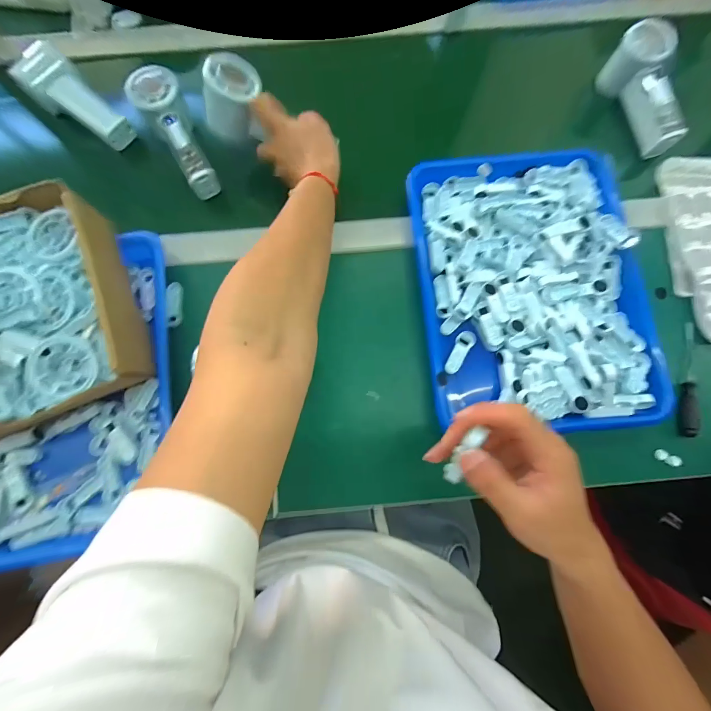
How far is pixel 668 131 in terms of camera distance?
1.267 feet

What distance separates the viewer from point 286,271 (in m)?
0.229

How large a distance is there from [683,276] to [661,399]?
165 mm

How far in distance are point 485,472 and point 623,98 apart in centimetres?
52.8

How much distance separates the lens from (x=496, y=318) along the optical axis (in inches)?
14.25

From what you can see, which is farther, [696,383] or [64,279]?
[696,383]

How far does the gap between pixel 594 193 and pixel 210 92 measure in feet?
1.475

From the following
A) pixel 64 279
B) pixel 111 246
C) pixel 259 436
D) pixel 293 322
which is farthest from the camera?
pixel 111 246

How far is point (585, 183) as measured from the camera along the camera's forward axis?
388mm

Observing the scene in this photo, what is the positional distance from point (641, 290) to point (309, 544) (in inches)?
18.30

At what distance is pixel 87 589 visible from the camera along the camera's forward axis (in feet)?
0.395

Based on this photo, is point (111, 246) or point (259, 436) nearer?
point (259, 436)

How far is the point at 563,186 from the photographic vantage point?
0.394 meters

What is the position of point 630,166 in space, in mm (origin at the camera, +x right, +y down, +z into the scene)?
(389, -267, 456)

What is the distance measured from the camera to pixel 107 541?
12.9cm

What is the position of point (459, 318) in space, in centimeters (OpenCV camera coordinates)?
(12.0, -4.3, 37.0)

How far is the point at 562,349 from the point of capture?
345 millimetres

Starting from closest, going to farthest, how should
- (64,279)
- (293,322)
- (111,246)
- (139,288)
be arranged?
(293,322)
(64,279)
(111,246)
(139,288)

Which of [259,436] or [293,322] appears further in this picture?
[293,322]

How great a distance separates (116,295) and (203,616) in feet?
1.006

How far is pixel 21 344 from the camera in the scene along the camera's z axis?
289 millimetres

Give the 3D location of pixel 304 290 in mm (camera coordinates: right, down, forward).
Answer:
(-38, -49, 240)

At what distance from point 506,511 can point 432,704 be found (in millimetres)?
118
